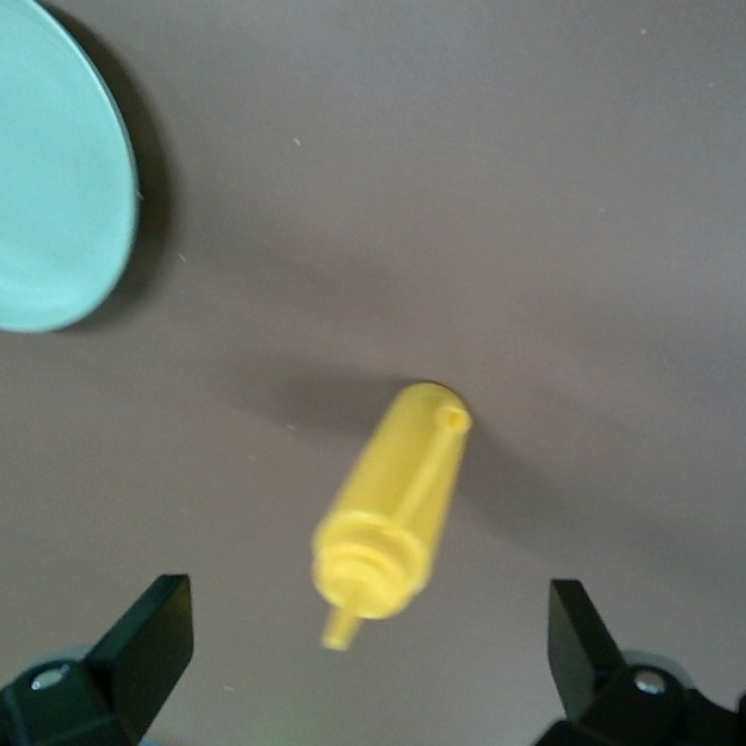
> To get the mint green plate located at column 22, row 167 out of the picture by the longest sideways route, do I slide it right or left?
right
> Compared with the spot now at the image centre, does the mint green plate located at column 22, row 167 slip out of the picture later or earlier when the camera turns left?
later
